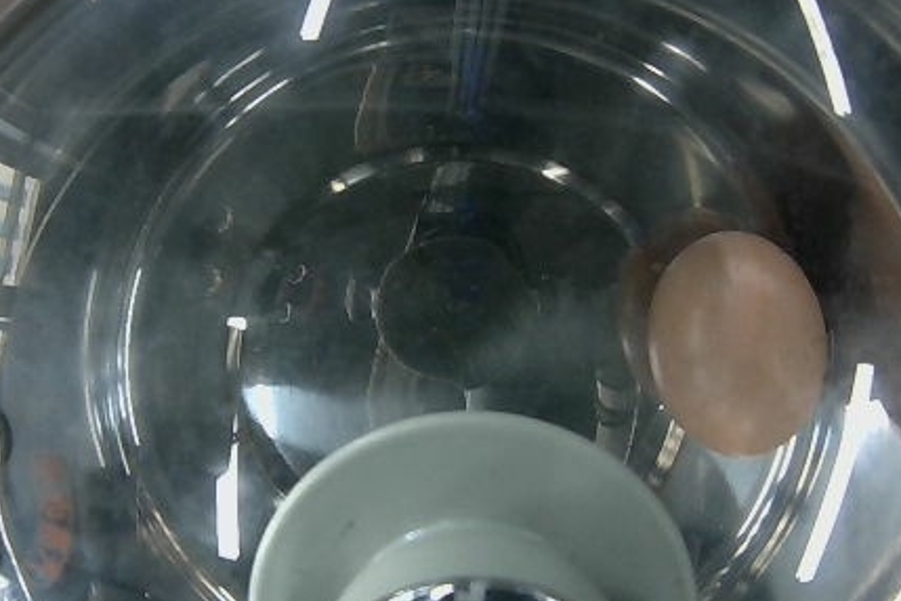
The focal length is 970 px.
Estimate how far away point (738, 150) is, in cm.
23.2
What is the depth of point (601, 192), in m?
0.265
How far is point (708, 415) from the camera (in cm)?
24.4
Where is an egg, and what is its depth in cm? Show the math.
Pixel: (738, 345)
Endpoints: (737, 232), (737, 454)
Size in the image = 454 - 232 = 222 px
Real size ≈ 5.6 cm
Distance from the camera = focal length · real size / size in the image = 970 · 5.6 / 222 = 24.5 cm
